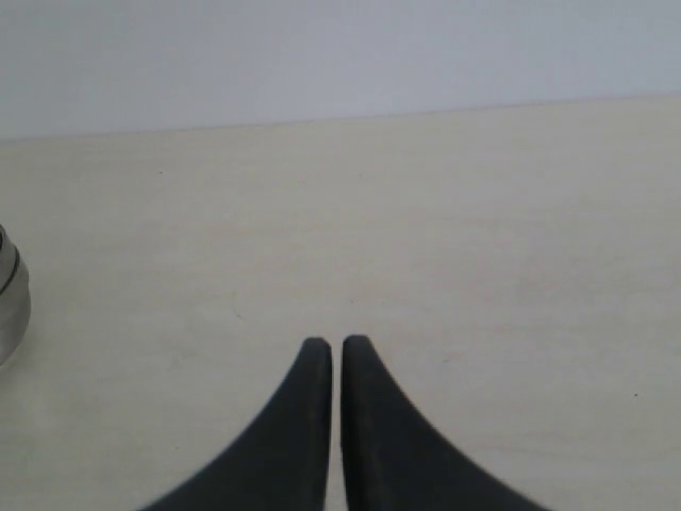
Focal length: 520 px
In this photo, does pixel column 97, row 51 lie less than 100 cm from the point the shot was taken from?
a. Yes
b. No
a.
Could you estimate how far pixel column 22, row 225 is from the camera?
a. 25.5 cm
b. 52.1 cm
b.
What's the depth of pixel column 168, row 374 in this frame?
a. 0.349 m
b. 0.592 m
a.
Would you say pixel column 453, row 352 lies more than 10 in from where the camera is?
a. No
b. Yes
b.
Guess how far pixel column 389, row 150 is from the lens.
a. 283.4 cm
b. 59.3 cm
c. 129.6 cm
b.
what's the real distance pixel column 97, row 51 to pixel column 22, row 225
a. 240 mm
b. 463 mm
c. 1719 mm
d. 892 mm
a.
